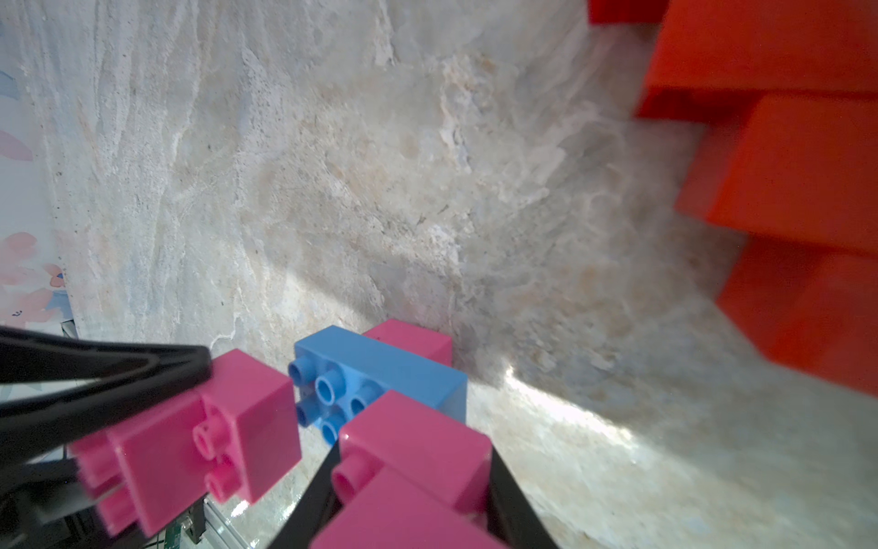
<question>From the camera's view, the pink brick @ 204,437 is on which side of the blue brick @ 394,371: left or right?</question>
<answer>left</answer>
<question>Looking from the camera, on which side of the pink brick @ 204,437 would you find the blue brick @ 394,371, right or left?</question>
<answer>right</answer>
